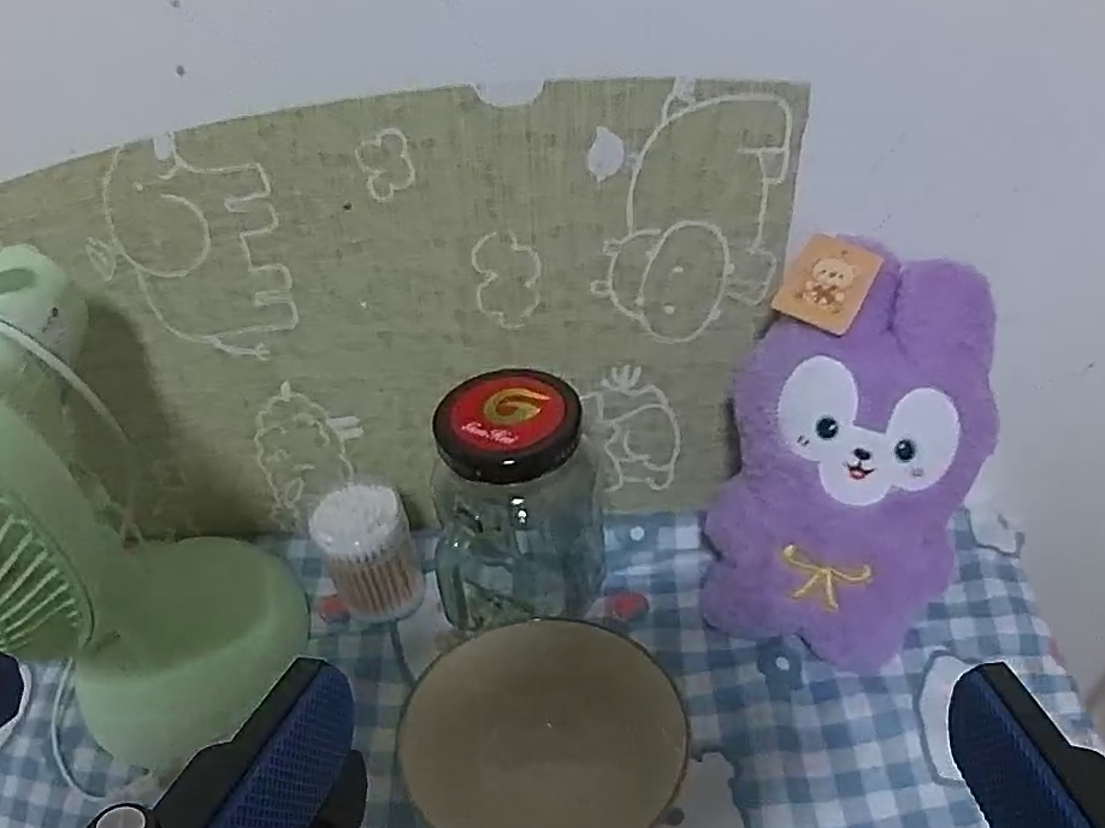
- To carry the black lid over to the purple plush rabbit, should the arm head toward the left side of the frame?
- No.
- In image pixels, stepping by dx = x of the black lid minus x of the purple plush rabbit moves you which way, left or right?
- Left.
